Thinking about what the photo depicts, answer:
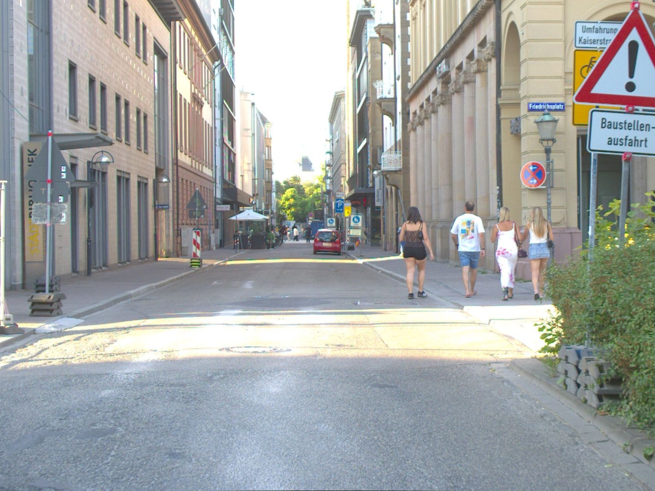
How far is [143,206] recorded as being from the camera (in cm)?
5208

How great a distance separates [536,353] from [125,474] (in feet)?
26.5

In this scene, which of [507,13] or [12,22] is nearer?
[12,22]

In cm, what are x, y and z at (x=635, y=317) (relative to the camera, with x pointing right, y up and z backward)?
(202, -47, -922)

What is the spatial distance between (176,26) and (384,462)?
189ft

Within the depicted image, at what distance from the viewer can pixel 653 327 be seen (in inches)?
355

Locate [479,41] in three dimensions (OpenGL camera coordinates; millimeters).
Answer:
(4468, 5918, -41065)

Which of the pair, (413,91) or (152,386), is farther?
(413,91)

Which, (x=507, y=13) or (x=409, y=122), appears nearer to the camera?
(x=507, y=13)

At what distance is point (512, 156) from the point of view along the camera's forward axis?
3542 cm

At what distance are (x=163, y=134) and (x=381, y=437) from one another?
50.0m

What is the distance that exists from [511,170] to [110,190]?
46.3ft

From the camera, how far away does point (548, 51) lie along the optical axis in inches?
1230

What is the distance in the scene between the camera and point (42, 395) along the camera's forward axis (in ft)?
40.3

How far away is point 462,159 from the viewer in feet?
162

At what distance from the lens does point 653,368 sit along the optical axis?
9.12 meters

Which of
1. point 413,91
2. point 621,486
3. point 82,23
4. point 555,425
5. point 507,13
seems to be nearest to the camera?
point 621,486

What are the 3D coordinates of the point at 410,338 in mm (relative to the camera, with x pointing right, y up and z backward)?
(1019, -1132, -17143)

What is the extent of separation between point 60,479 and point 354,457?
6.14 feet

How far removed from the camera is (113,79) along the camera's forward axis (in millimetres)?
44879

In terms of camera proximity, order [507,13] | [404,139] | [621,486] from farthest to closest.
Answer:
[404,139] → [507,13] → [621,486]

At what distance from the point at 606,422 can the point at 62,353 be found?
7985mm

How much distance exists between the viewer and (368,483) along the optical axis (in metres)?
8.13
